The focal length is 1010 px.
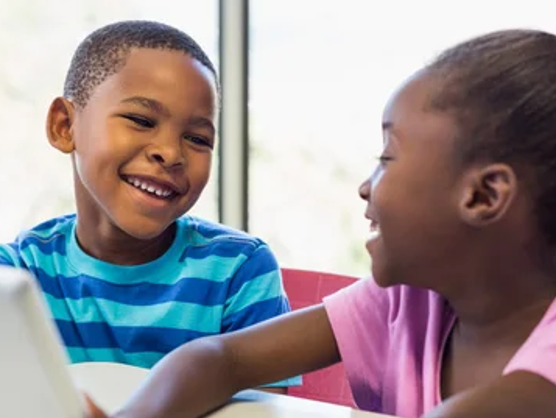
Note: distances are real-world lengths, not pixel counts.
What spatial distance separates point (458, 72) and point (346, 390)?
55 centimetres

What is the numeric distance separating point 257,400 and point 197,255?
426 mm

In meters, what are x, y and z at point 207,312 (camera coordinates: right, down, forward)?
(-0.09, 0.14, 1.36)

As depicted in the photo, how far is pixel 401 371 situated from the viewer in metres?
1.10

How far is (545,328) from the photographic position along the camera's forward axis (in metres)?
0.91

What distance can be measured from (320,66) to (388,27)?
0.74ft

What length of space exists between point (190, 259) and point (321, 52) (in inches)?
54.5

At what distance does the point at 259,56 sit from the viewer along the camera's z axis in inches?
108

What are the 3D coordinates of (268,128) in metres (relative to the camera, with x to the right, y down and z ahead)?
(-0.03, -0.22, 2.77)

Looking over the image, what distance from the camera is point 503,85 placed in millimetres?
933

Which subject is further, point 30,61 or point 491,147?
point 30,61

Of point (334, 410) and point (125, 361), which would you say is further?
point (125, 361)

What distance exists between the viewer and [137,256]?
4.60 feet

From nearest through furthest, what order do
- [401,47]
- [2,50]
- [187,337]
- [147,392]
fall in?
[147,392] → [187,337] → [401,47] → [2,50]

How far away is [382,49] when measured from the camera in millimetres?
2568

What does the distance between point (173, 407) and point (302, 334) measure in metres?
0.23

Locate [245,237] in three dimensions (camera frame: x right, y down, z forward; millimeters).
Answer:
(-46, 41, 1424)

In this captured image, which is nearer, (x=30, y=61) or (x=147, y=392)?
(x=147, y=392)

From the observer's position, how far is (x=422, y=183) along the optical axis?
94 cm

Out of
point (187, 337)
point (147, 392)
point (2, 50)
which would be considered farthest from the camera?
point (2, 50)

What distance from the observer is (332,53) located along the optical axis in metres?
2.64

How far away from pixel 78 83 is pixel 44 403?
87 centimetres

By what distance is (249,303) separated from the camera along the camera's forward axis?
53.8 inches
